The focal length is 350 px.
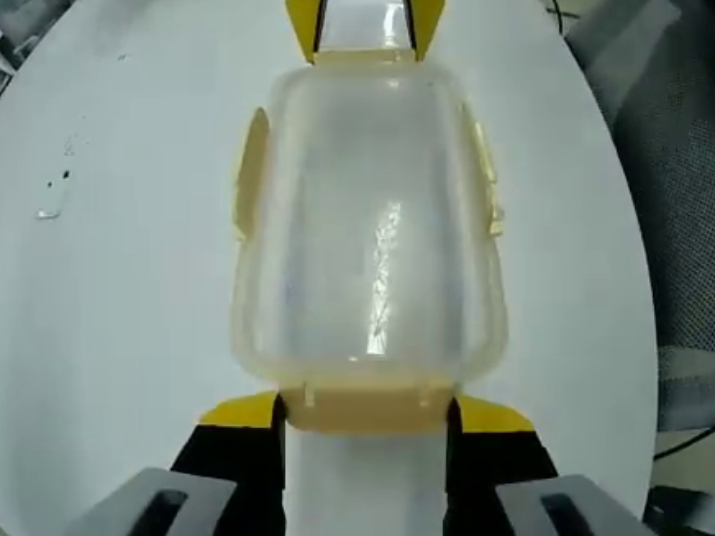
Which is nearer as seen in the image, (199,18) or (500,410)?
(500,410)

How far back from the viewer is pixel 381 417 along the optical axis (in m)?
0.11

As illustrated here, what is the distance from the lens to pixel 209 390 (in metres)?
0.22

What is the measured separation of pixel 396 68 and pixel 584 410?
26.1 centimetres

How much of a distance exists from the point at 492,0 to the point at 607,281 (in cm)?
37.7

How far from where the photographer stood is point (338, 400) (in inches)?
4.51

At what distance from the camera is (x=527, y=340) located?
0.693ft

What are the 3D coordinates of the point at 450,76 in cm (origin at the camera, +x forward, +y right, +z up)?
(28.4, 8.7, 18.0)

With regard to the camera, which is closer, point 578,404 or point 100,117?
point 578,404

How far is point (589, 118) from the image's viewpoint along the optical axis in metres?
0.26

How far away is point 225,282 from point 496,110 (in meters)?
0.27

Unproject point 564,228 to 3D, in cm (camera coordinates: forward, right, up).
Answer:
(23.1, 15.9, 2.7)

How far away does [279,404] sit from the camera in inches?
4.30

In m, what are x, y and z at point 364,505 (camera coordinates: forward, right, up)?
(0.189, 0.003, -0.156)

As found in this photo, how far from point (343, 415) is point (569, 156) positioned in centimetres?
27.4

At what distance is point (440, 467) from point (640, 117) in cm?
37.7

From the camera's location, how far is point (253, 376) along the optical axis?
0.22 metres

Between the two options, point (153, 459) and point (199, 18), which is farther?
point (199, 18)

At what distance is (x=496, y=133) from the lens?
260 millimetres

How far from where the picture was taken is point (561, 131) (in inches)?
10.12

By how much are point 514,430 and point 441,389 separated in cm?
3.3

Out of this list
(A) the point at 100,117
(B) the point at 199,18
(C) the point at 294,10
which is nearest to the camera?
(C) the point at 294,10

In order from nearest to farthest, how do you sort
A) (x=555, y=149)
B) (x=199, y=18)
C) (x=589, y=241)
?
(x=589, y=241), (x=555, y=149), (x=199, y=18)
